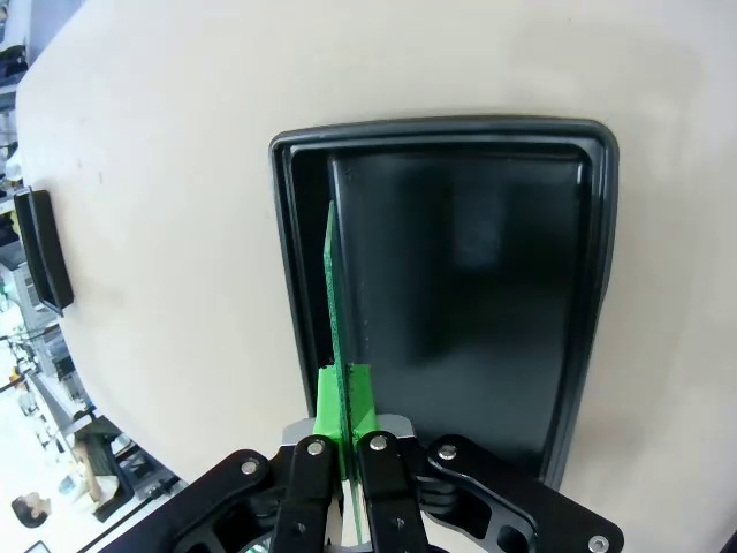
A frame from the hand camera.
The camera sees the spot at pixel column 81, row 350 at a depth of 56.3 centimeters.
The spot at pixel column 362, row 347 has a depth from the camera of 22.7 centimeters.
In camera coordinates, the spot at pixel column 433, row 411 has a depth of 21.7 centimeters.
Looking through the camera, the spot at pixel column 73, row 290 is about 48.7 centimeters away.
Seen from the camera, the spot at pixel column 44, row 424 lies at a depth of 171.5 centimeters.
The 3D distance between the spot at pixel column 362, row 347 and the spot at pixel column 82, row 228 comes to 38.0 centimeters.
